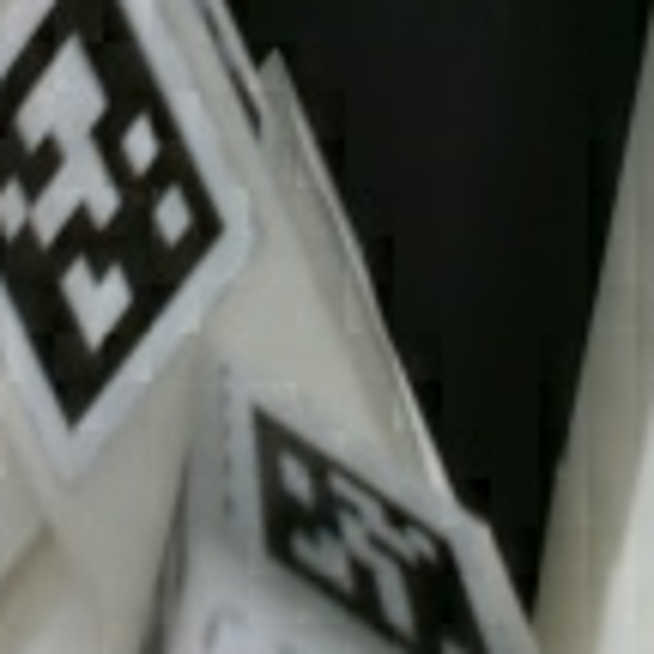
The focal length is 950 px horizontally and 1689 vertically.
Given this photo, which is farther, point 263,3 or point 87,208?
point 263,3

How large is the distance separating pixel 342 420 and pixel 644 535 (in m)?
0.090

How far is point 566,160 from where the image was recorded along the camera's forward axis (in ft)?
0.642

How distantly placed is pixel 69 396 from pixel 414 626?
0.040 m

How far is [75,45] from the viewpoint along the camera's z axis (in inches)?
3.63

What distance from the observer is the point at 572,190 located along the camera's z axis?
0.196m

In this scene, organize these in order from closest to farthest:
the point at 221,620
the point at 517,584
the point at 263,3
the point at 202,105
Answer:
1. the point at 221,620
2. the point at 202,105
3. the point at 263,3
4. the point at 517,584

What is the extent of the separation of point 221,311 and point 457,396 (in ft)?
0.361

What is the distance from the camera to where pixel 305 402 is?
100mm

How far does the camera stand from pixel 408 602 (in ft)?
0.263

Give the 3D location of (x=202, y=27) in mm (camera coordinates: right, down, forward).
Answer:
(-12, -17, 94)

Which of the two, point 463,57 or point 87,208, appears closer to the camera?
point 87,208

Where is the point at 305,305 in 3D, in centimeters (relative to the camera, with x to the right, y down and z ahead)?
(-0.2, -0.1, 9.9)

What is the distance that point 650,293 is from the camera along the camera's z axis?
177mm

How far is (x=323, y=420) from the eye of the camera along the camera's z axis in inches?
3.89

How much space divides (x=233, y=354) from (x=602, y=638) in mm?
99

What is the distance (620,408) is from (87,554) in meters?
0.112

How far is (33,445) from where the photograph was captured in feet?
0.324

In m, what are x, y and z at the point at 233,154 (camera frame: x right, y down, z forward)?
(-0.009, -0.010, 0.095)

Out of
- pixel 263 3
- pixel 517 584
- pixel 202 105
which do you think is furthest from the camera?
pixel 517 584

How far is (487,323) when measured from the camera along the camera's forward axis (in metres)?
0.199

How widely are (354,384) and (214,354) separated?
0.015 metres
